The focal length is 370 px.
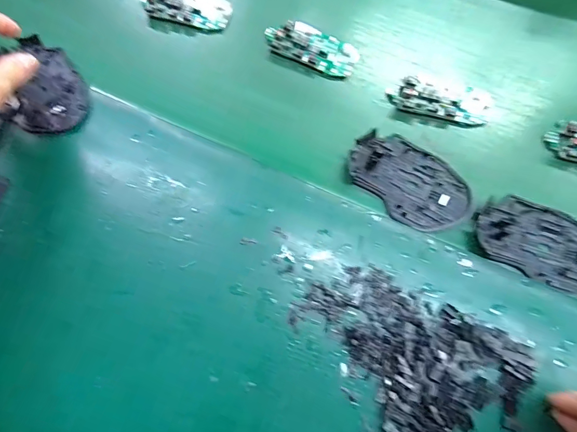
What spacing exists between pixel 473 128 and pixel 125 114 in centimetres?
34.5

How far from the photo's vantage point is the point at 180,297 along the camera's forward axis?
0.977ft

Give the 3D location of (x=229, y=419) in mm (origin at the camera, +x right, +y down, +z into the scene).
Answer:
(-47, 158, 277)

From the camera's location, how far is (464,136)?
1.271 feet

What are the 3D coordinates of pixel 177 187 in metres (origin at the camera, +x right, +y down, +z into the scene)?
(-0.103, -0.026, 0.327)

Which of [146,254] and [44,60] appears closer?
[146,254]

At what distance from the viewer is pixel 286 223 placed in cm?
32.8

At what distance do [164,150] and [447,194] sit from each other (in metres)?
0.266

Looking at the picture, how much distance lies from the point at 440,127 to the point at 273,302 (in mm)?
245

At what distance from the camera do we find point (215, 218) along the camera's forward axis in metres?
0.323

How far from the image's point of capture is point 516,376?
304mm

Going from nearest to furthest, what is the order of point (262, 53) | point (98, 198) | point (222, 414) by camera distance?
point (222, 414)
point (98, 198)
point (262, 53)

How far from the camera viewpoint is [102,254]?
298 millimetres

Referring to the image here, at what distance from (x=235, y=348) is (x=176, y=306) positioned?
2.35 inches

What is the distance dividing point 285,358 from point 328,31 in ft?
1.100

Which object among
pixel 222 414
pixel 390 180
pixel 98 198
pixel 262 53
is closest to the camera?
pixel 222 414

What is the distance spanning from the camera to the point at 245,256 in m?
0.314

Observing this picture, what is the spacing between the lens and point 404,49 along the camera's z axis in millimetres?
410

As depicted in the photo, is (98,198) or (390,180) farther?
(390,180)

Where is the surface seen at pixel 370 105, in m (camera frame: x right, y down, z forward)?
(0.080, -0.112, 0.388)

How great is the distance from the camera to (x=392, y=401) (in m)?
0.289

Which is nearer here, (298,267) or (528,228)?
(298,267)

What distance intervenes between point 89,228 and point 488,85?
1.368 feet
